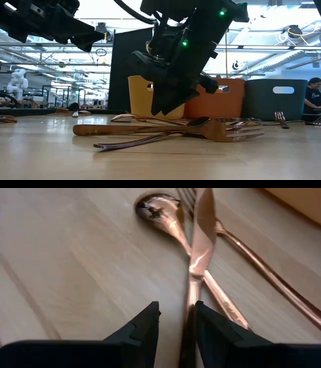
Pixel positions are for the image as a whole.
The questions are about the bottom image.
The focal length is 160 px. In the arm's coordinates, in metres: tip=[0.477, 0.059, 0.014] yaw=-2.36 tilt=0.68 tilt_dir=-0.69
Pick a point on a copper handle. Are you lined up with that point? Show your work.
Copper handle: pixel (190, 313)
Going straight down, the gripper lands at: (176, 310)
Offset right in the picture ≈ 0.011 m
Offset up in the picture ≈ -0.003 m
Picture right, in the arm's axes = (cos(yaw), sin(yaw)) = (cos(-2.36), sin(-2.36)) = (-0.710, -0.704)
Picture up, in the arm's axes = (-sin(yaw), cos(yaw)) = (0.704, -0.710)
Move = offset right × picture right + offset up × picture up = 0.011 × (-0.710, -0.704) + (-0.003) × (0.704, -0.710) = (-0.010, -0.006) m
New position = tip + move = (0.477, 0.059) + (-0.010, -0.006) = (0.467, 0.053) m
Length of the move = √((-0.010)² + (-0.006)²) = 0.012 m
Lined up (within 0.02 m)? 0.012 < 0.02, so yes
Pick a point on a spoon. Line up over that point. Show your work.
Spoon: pixel (157, 209)
Going straight down, the gripper lands at: (176, 310)
Offset right in the picture ≈ -0.014 m
Offset up in the picture ≈ 0.090 m
Picture right, in the arm's axes = (cos(yaw), sin(yaw)) = (cos(-2.36), sin(-2.36)) = (-0.710, -0.704)
Picture up, in the arm's axes = (-sin(yaw), cos(yaw)) = (0.704, -0.710)
Move = offset right × picture right + offset up × picture up = -0.014 × (-0.710, -0.704) + 0.090 × (0.704, -0.710) = (0.073, -0.054) m
New position = tip + move = (0.477, 0.059) + (0.073, -0.054) = (0.550, 0.005) m
Length of the move = √(0.073² + (-0.054)²) = 0.091 m
Already lined up (within 0.02 m)? 0.091 ≥ 0.02, so no
